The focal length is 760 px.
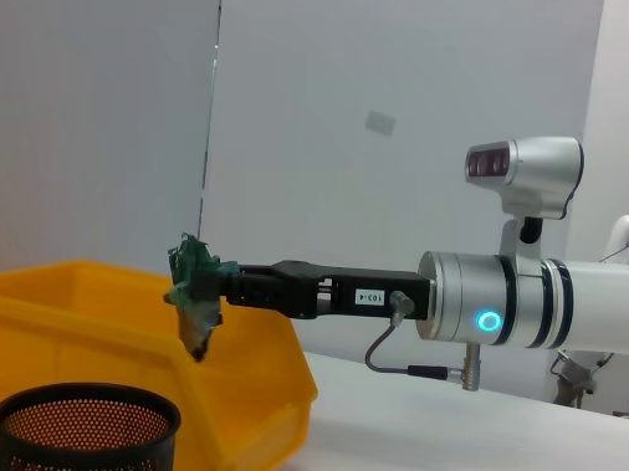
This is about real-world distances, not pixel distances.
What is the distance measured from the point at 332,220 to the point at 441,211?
119 mm

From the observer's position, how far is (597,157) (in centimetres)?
232.5

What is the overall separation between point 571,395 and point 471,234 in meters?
1.342

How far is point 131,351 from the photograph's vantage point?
16.88 inches

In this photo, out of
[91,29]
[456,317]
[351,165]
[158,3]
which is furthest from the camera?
[351,165]

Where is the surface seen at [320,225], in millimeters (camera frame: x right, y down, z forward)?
(6, -11, 850)

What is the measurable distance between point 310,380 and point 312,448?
0.297 ft

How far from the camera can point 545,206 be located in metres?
0.516

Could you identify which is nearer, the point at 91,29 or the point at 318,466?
the point at 318,466

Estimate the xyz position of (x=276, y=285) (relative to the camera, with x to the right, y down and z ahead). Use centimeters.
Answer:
(-2.5, 3.3, 50.6)

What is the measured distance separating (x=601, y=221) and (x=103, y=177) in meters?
1.966

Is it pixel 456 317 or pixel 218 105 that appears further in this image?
pixel 218 105

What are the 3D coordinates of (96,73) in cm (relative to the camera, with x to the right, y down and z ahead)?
(-18.9, -14.1, 65.1)

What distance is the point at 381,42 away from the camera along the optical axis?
2.667ft

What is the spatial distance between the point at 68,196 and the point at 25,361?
0.685 feet

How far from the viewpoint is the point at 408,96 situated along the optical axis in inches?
31.96

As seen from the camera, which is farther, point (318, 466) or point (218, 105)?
point (218, 105)

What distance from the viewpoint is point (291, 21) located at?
83.3cm

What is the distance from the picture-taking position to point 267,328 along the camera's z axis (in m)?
0.538

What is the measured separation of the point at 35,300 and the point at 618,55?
6.913ft

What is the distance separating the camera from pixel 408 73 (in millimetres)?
809

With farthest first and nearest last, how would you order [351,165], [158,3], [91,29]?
[351,165], [158,3], [91,29]

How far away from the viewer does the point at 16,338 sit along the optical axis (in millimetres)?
462
